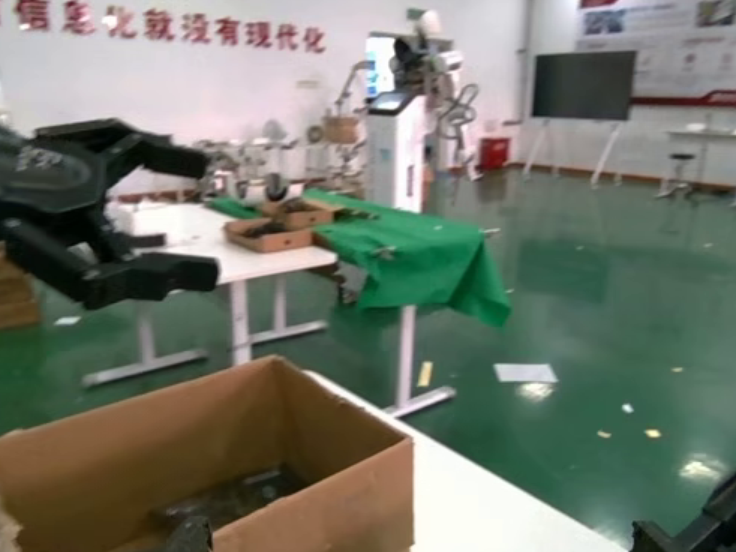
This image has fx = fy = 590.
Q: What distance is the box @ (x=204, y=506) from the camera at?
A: 0.65 m.
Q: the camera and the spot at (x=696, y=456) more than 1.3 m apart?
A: Yes.
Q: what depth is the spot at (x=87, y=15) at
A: It's 5.95 m away.
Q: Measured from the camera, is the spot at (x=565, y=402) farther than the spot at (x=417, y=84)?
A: No.
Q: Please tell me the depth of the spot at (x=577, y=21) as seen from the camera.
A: The depth is 7.99 m.
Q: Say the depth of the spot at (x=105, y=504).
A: Somewhere near 0.61 m.
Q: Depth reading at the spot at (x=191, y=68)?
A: Approximately 6.65 m.
